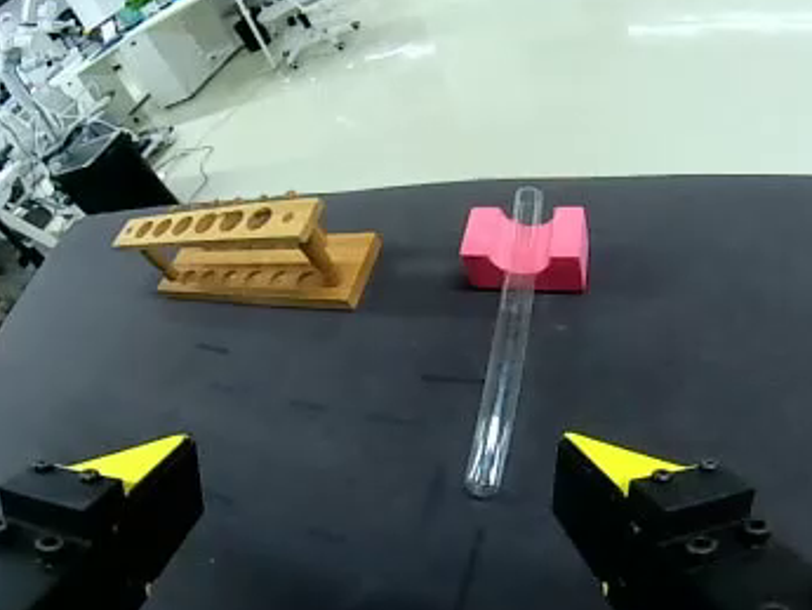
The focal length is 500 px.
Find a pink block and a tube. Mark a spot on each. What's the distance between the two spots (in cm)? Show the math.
Pink block: at (554, 255), depth ≈ 29.4 cm
Tube: at (507, 349), depth ≈ 30.0 cm
Gap in the image plane ≈ 6.5 cm
Depth gap = 30.0 − 29.4 = 0.6 cm
Distance = √(gap in the image plane² + depth gap²) = √(6.5² + 0.6²) = 6.5 cm
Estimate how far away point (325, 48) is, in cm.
306.0
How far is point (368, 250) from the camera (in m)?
0.394
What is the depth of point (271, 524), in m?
0.279
